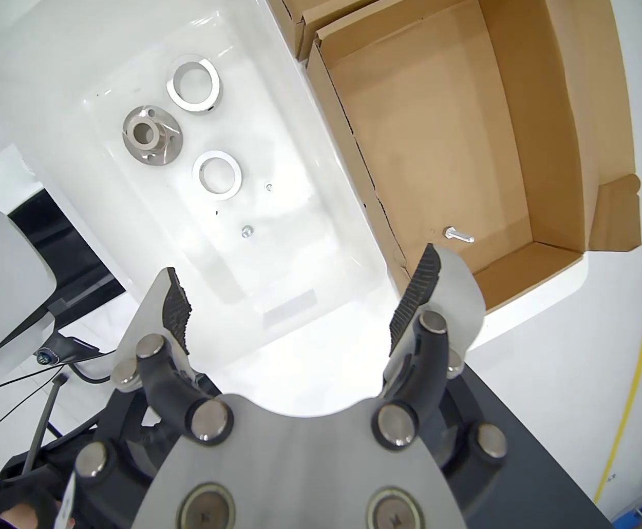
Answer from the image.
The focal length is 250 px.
Find the distance between the flange located at (166, 141) and the point at (144, 215).
(A) 0.086 m (B) 0.030 m (C) 0.146 m (D) 0.051 m
A
dist the point at (196, 356) to the bolt located at (457, 235)?
(A) 0.602 m (B) 0.962 m (C) 1.537 m (D) 0.376 m
D
Camera-to-flange located at (166, 141) range?
(A) 0.973 m (B) 0.466 m (C) 0.223 m (D) 0.107 m
C
Which is farther out, the bolt located at (457, 235) or the point at (126, 235)?
(A) the point at (126, 235) (B) the bolt located at (457, 235)
B
please estimate depth for the point at (426, 22)
(A) 0.101 m (B) 0.232 m (C) 0.352 m (D) 0.153 m
B
What distance separates the point at (43, 65) from the camera?
(A) 0.282 m (B) 0.188 m (C) 0.422 m (D) 0.631 m
B
